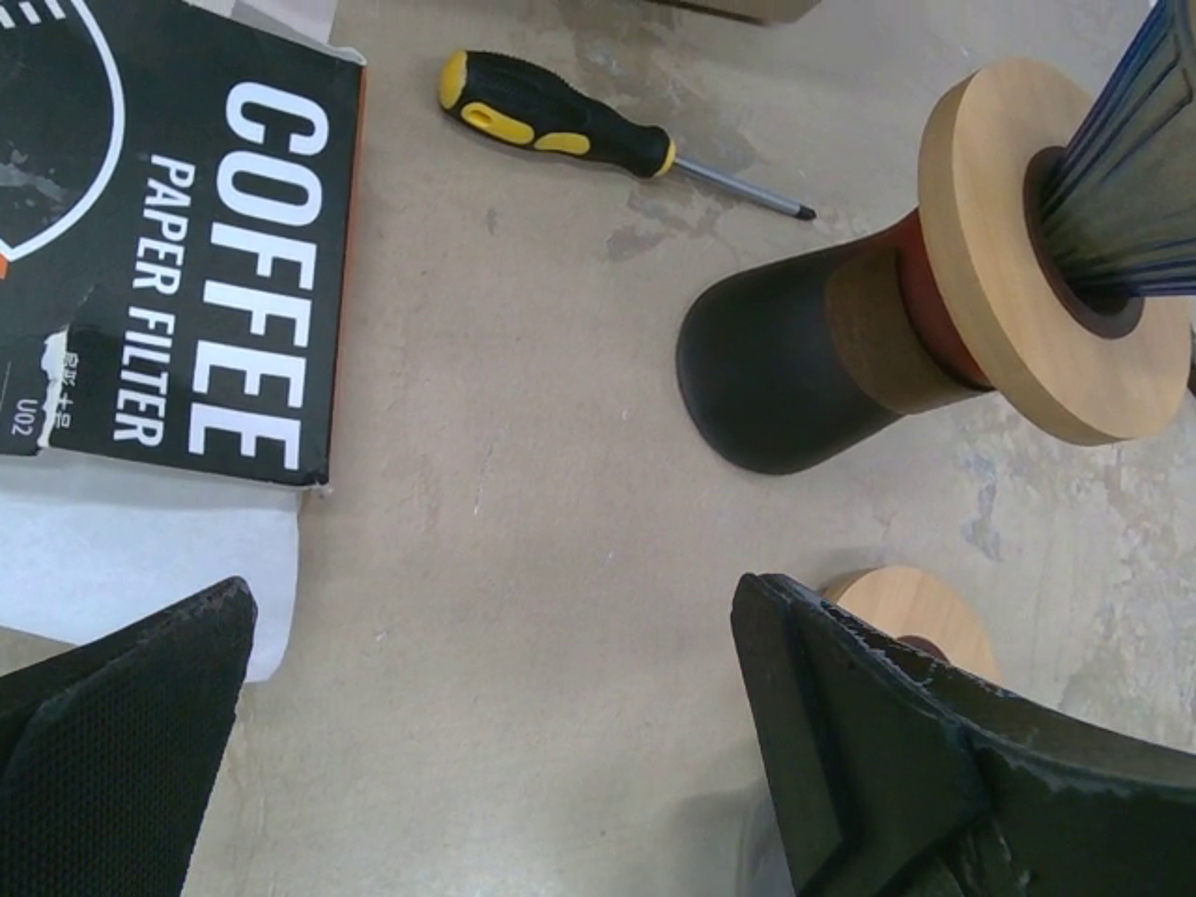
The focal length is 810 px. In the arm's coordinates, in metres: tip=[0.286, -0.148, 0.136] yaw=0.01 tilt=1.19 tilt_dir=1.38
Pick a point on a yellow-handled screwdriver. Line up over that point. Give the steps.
Yellow-handled screwdriver: at (507, 98)
Where the gripper would land: (342, 632)
Offset right in the picture ≈ 0.035 m
Offset up in the picture ≈ 0.191 m
Picture right, in the arm's axes = (cos(yaw), sin(yaw)) = (cos(0.01), sin(0.01)) = (1.000, 0.010)
Picture up, in the arm's axes = (-sin(yaw), cos(yaw)) = (-0.010, 1.000)
Move = offset right * picture right + offset up * picture up = 0.035 * (1.000, 0.010) + 0.191 * (-0.010, 1.000) = (0.033, 0.191) m
Target = tip + move = (0.286, -0.148) + (0.033, 0.191) = (0.319, 0.043) m
Length of the move = sqrt(0.033^2 + 0.191^2) = 0.194 m
Lined up before moving (within 0.02 m)? 0.194 >= 0.02, so no
